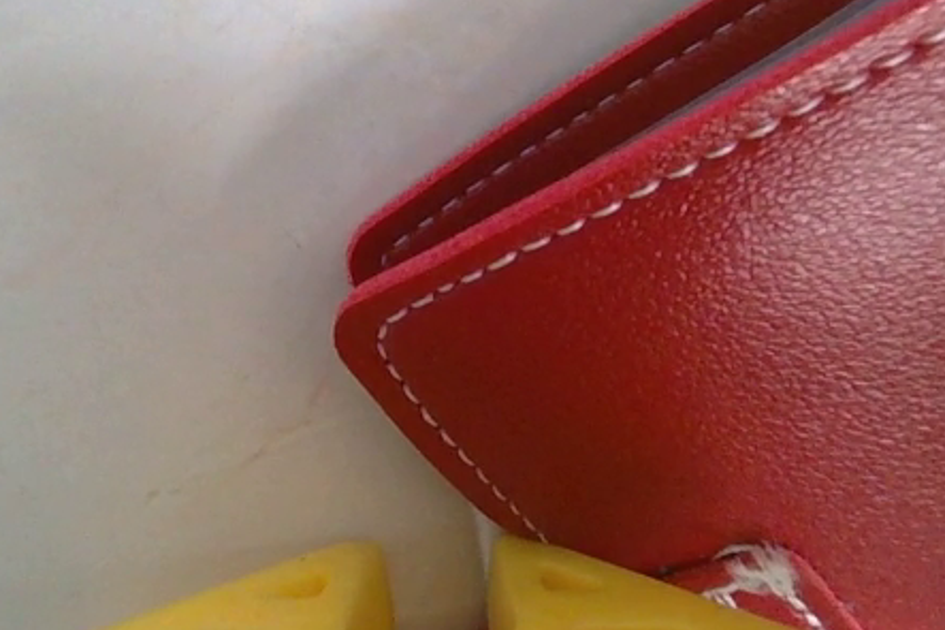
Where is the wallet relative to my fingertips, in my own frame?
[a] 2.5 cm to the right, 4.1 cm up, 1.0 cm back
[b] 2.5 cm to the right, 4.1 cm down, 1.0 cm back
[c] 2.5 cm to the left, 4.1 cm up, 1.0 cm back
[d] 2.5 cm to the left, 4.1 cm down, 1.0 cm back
a
